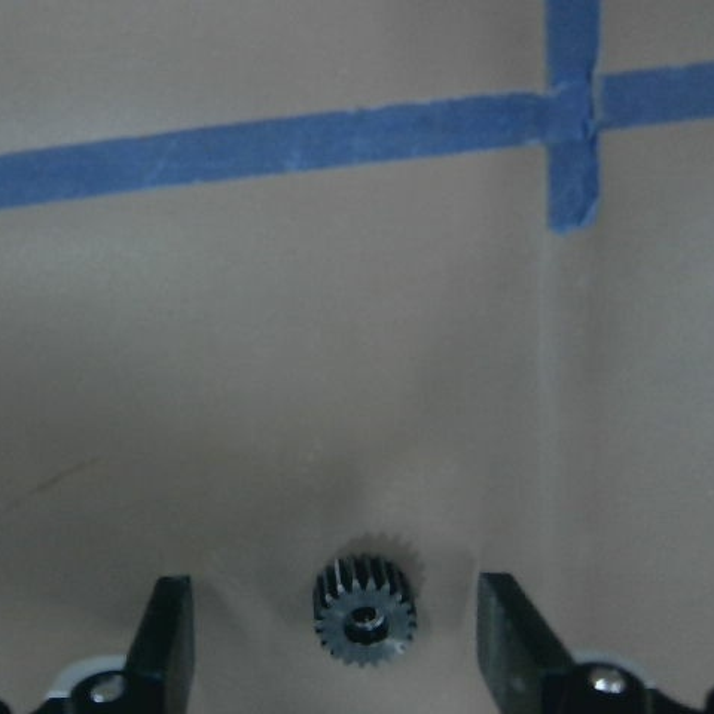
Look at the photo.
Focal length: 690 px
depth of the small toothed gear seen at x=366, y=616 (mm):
149
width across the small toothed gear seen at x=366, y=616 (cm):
2.1
